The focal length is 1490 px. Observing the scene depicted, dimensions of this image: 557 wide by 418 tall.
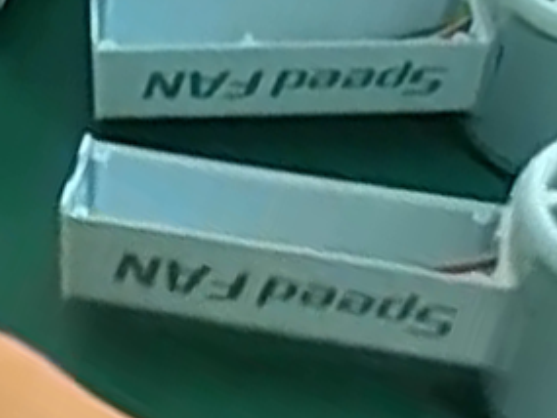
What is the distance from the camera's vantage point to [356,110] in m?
0.382

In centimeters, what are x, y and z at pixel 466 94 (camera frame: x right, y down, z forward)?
(4.6, -2.9, 37.8)

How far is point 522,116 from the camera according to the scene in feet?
1.241

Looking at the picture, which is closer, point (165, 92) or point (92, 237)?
point (92, 237)

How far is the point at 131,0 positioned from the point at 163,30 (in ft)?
0.045

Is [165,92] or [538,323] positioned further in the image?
[165,92]

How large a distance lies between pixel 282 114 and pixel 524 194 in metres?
0.082

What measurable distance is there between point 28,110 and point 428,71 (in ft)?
0.351

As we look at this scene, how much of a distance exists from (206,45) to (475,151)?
0.079 meters

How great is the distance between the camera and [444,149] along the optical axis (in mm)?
394

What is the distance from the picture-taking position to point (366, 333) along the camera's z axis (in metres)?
0.328

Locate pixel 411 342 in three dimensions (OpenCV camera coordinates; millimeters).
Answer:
(29, 29, 328)

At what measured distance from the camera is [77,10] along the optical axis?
392mm

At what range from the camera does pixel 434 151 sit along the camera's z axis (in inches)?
15.53

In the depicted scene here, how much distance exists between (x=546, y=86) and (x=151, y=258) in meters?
0.110

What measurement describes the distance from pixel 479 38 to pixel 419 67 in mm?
16

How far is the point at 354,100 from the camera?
378mm

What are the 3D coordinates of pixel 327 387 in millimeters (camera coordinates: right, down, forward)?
(12, 43, 364)

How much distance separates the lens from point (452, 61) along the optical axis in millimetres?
367

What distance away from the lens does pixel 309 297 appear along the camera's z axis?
324mm
